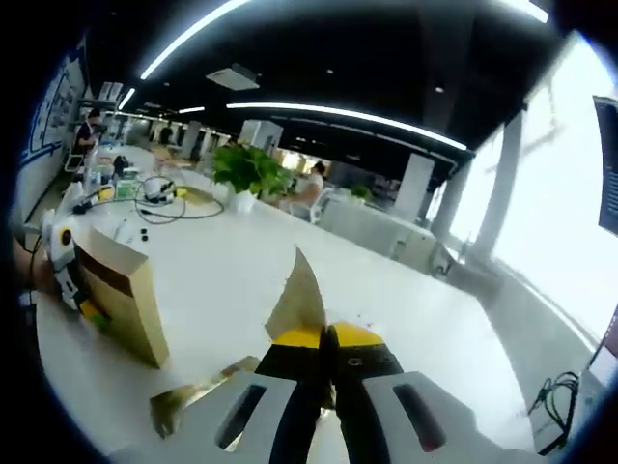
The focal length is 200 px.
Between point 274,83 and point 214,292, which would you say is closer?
point 214,292

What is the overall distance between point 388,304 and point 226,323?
0.43m

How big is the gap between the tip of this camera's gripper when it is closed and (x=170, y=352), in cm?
26.1

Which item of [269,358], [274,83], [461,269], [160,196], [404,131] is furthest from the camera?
[404,131]

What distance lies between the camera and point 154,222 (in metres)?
0.48

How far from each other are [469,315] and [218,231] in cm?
95.8

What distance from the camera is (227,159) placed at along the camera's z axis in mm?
759

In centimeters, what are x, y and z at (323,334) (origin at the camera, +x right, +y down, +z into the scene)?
(-0.1, 5.5, 9.9)

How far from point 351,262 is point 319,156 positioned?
4.81 meters

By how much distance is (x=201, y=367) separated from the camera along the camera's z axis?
0.19 metres

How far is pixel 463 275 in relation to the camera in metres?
1.41

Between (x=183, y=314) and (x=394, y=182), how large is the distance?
5329mm

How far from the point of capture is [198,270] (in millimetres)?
394

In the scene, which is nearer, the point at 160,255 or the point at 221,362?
the point at 221,362

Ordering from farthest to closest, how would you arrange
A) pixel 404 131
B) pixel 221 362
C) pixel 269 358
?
pixel 404 131 → pixel 221 362 → pixel 269 358

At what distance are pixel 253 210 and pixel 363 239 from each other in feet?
2.11

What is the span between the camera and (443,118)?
9.257ft

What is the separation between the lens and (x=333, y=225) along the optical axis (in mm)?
1267

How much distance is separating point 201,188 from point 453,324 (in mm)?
1373

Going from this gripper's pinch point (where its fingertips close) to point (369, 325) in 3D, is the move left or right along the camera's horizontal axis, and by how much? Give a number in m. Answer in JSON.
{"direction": "right", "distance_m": 0.087}

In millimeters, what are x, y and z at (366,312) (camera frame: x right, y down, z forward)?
(100, 198, 470)

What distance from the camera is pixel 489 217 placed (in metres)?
2.21

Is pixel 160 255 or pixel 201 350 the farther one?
pixel 160 255

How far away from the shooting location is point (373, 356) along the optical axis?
0.07 meters

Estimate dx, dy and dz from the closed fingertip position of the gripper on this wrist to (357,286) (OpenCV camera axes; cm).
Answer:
(8.5, 10.8, 46.7)

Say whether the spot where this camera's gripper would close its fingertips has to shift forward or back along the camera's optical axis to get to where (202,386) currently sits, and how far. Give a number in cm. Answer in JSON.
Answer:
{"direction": "forward", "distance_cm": 4.0}

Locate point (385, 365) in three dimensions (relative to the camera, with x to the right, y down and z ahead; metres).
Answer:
(0.024, 0.054, 0.067)
